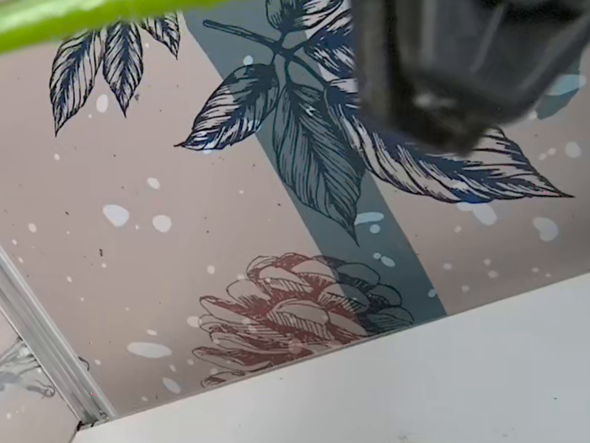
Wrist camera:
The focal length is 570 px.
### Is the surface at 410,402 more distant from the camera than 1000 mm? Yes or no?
no

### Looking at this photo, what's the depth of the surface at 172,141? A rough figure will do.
In camera coordinates, the surface at 172,141 has a depth of 660 mm.

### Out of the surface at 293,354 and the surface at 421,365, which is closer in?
Of the surface at 293,354 and the surface at 421,365, nearest the camera position is the surface at 421,365.

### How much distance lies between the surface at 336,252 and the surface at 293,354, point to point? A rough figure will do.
From the surface at 336,252 to the surface at 293,354 it is 154 mm.

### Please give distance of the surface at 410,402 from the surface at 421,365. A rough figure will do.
The direct distance between the surface at 410,402 and the surface at 421,365 works out to 47 mm.

